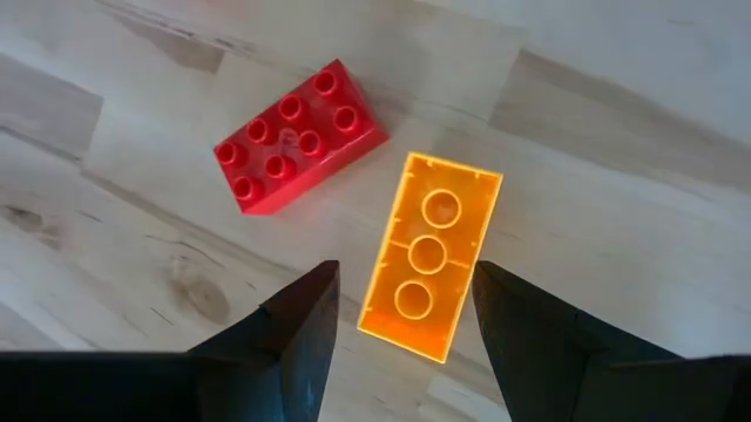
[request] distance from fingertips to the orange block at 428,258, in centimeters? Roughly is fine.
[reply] ~2 cm
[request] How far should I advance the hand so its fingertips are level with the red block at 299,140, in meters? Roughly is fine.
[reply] ~0.04 m
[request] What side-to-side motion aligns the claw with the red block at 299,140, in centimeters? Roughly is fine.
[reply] Left: 4 cm
